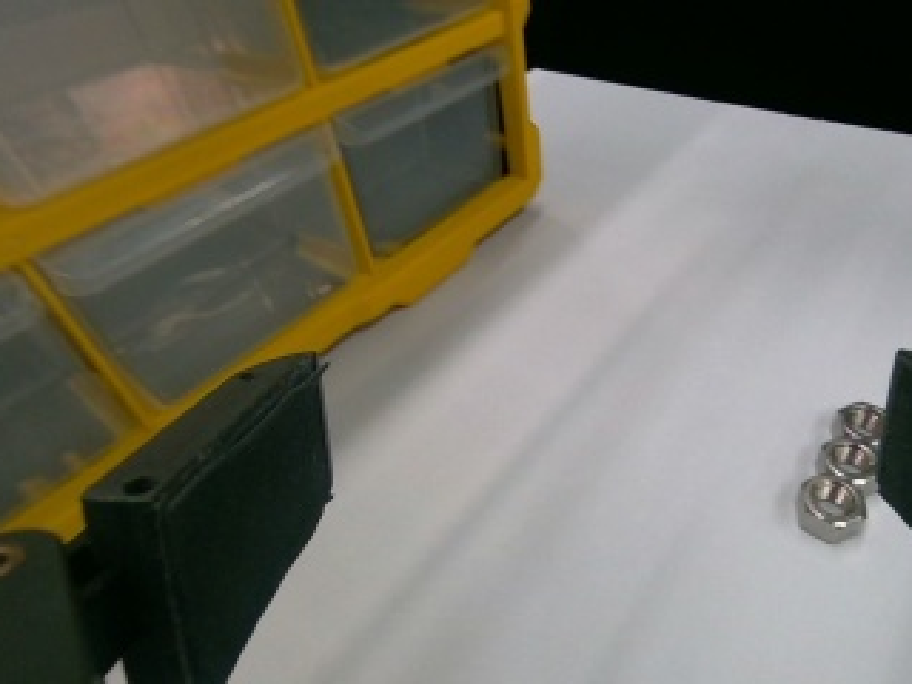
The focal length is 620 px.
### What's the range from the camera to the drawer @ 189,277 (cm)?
23.8

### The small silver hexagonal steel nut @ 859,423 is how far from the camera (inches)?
9.7

